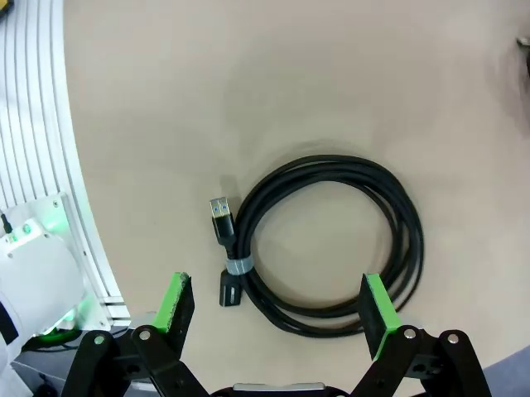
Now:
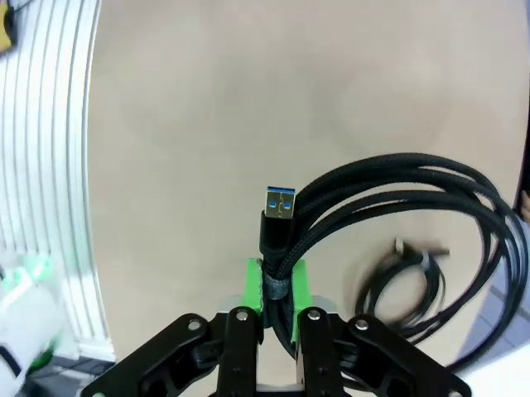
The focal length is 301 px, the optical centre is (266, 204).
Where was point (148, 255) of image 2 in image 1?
[128, 74]
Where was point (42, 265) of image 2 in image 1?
[52, 209]
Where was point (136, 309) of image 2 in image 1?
[123, 171]
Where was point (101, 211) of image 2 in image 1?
[72, 45]
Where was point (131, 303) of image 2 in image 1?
[115, 163]
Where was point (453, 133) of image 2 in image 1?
out of view
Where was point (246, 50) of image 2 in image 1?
out of view
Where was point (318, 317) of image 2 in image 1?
on the gripper
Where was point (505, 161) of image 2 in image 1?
out of view
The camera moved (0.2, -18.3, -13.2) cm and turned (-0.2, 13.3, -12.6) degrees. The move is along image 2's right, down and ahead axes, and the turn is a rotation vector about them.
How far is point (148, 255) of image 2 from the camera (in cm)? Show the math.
Match in image 1: (128, 74)
Lens distortion: too large to triangulate
Estimated depth ~ 30.7 cm
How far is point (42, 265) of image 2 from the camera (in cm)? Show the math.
Match in image 1: (52, 209)
Lens distortion: too large to triangulate
Estimated depth ~ 42.5 cm
